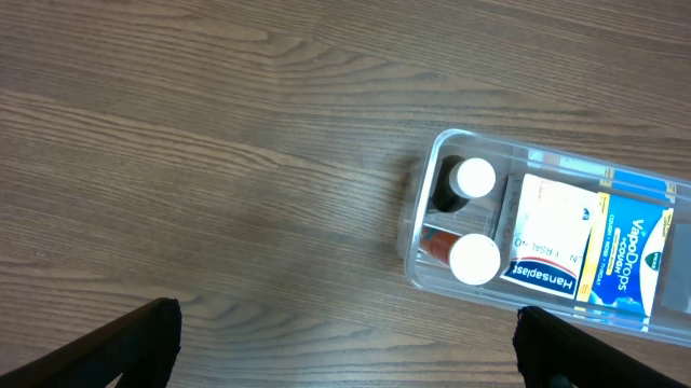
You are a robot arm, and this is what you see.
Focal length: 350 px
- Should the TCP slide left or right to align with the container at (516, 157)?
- Right.
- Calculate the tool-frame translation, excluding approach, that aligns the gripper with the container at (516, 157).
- Right by 150 millimeters, down by 34 millimeters.
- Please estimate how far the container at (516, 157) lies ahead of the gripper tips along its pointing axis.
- 221 millimeters.
